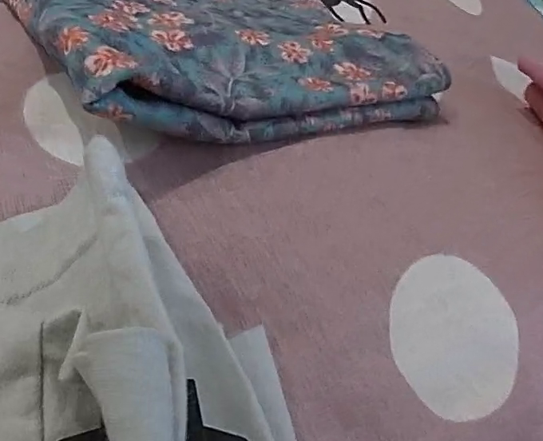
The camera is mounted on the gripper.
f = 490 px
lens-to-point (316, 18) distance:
318 millimeters
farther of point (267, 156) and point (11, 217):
Point (267, 156)
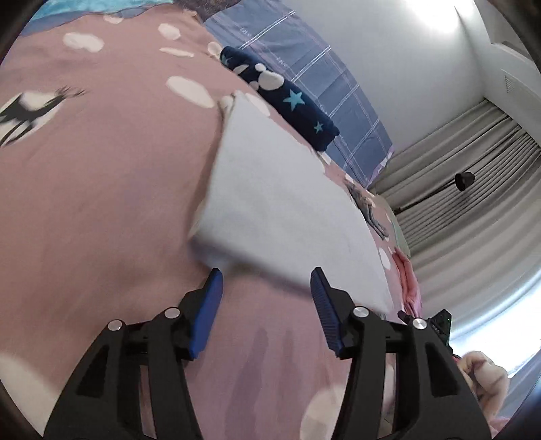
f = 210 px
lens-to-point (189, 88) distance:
198 millimeters
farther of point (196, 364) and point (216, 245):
Point (216, 245)
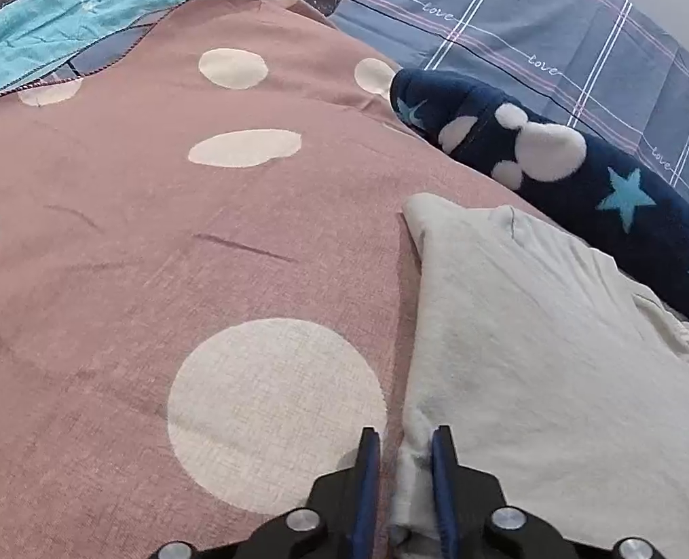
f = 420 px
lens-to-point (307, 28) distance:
453 millimeters
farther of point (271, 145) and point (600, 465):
Point (271, 145)
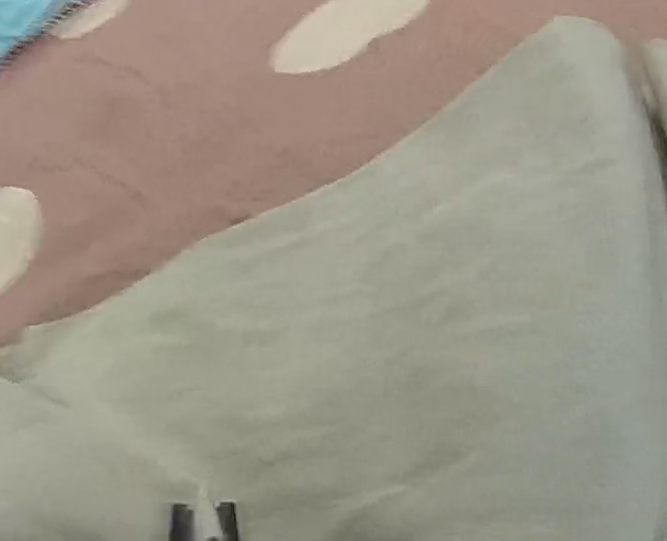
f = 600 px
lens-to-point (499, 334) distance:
106 millimeters
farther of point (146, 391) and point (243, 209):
Point (243, 209)
